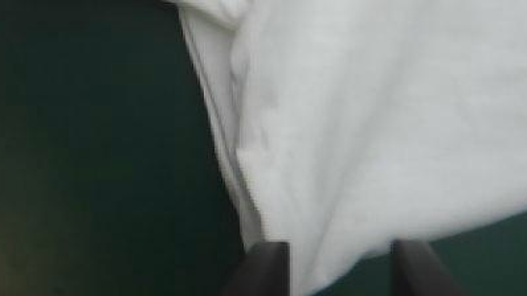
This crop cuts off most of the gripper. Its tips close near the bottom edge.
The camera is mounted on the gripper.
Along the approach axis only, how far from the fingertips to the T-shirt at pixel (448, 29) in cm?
8.4
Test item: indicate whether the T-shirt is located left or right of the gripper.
right
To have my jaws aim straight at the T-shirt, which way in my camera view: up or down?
up
